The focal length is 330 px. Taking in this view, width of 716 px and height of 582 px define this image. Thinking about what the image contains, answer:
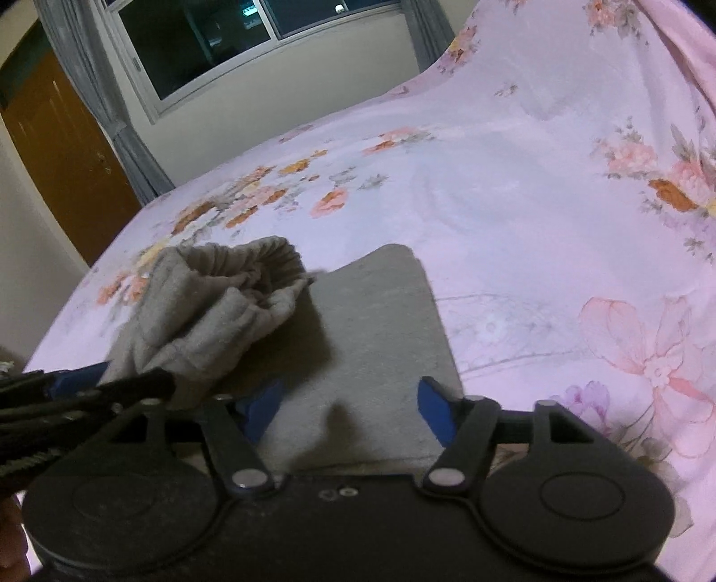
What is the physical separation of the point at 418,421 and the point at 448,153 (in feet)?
1.25

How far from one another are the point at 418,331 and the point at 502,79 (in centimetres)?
58.1

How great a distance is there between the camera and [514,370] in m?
0.17

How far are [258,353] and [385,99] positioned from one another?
99.3 centimetres

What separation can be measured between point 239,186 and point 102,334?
0.45 metres

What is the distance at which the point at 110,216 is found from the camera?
6.149ft

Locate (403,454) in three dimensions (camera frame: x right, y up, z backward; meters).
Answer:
(0.027, -0.076, -0.161)

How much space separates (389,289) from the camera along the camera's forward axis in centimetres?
25.3

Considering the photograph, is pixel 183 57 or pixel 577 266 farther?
pixel 183 57

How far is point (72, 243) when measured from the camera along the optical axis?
6.402ft

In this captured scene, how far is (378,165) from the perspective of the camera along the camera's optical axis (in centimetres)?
46.8

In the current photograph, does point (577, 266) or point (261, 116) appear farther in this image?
point (261, 116)

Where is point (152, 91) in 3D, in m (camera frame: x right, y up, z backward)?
(-1.230, 1.328, -1.459)

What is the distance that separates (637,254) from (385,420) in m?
0.23

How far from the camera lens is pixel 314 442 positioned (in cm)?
18.4

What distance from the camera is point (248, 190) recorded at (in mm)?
644

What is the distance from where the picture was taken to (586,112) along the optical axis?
1.076 feet

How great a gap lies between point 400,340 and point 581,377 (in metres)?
0.12

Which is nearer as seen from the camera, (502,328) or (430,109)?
(502,328)

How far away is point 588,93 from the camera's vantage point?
12.42 inches

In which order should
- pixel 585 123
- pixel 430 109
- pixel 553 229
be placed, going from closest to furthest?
1. pixel 553 229
2. pixel 585 123
3. pixel 430 109

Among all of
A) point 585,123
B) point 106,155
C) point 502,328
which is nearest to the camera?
point 502,328

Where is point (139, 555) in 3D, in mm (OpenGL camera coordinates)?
(-32, -37, -32)
